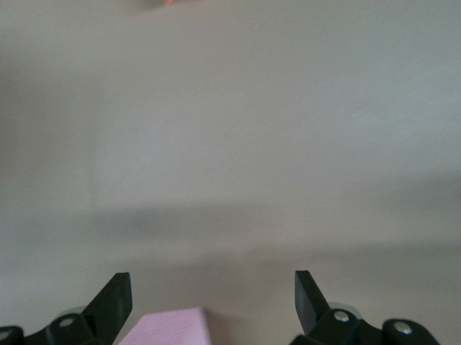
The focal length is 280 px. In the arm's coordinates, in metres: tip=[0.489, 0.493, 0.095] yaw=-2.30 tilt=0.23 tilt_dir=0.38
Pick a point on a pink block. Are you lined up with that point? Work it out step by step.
Pink block: pixel (176, 327)
Spot straight below the gripper: (240, 236)
Offset right in the image ≈ -0.058 m
Offset up in the image ≈ -0.082 m
Image right, in the arm's axes = (cos(yaw), sin(yaw)) = (cos(-2.30), sin(-2.30)) = (-0.666, -0.746)
Image up, in the arm's axes = (-sin(yaw), cos(yaw)) = (0.746, -0.666)
Move = offset right × image right + offset up × image up = -0.058 × (-0.666, -0.746) + (-0.082) × (0.746, -0.666) = (-0.023, 0.098) m
New position = tip + move = (0.489, 0.493) + (-0.023, 0.098) = (0.466, 0.591) m
Length of the move = √((-0.023)² + 0.098²) = 0.101 m
Lined up (within 0.02 m)? 0.101 ≥ 0.02, so no
